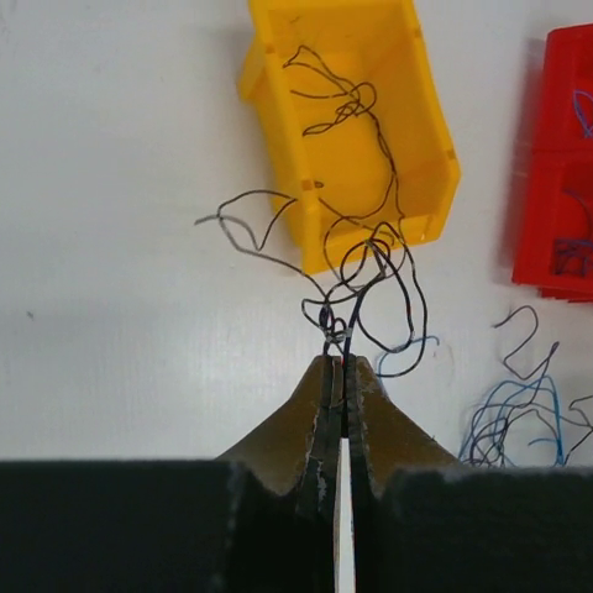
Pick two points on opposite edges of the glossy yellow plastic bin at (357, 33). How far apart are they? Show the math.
Physical span ≈ 12.6 cm
Opposite edges: (266, 141), (435, 94)
Span in pixels = √((435 − 266)² + (141 − 94)²) = 175 px
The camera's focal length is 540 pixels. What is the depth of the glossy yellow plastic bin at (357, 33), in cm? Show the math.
Depth = focal length × physical span / span in pixels = 540 × 12.6 / 175 = 38.9 cm
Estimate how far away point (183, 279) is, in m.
0.381
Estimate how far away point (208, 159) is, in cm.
39.2
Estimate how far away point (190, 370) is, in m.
0.380
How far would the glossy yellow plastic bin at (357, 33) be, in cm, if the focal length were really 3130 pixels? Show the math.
Depth = focal length × physical span / span in pixels = 3130 × 12.6 / 175 = 225.4 cm
